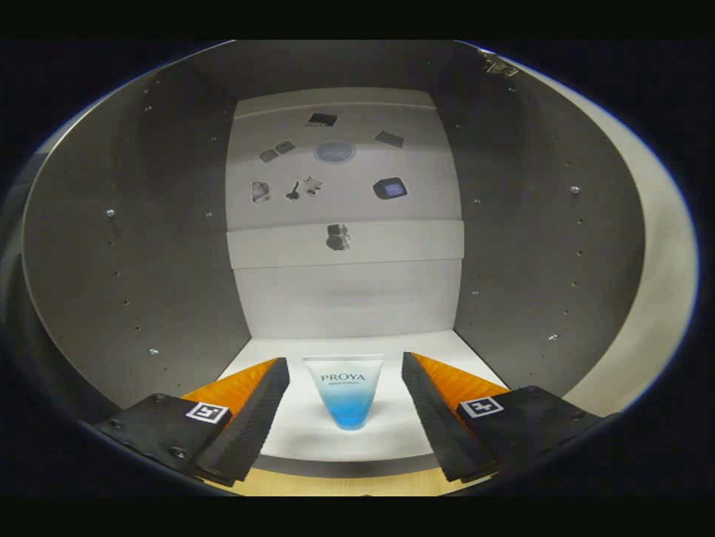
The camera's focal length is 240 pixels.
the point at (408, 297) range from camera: 14.7 inches
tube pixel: (345, 389)
